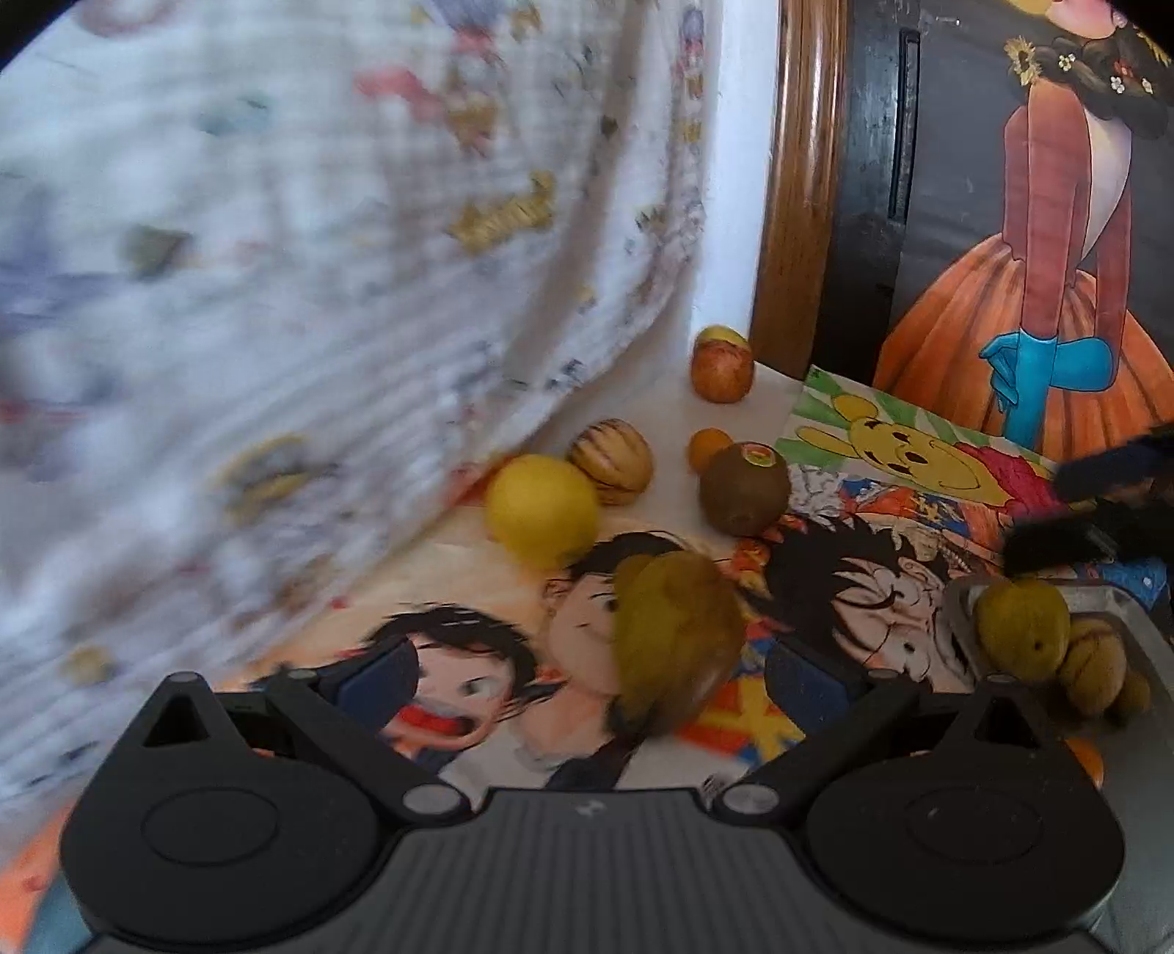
pixel of the printed curtain	(330, 257)
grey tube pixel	no grey tube in this image
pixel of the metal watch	not found
pixel of the red apple	(723, 366)
striped melon-like fruit position in the image	(613, 458)
blurred brown-green kiwi pixel	(678, 638)
